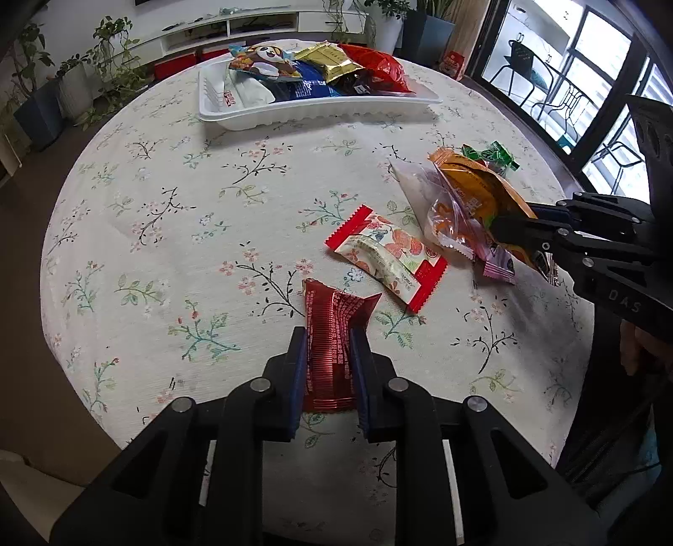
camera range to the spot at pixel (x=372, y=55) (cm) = 26
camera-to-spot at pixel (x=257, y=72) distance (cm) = 22
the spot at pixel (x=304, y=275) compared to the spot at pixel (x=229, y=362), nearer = spot at pixel (x=229, y=362)
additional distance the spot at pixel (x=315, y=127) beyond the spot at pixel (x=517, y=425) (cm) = 13
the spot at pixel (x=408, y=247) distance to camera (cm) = 17
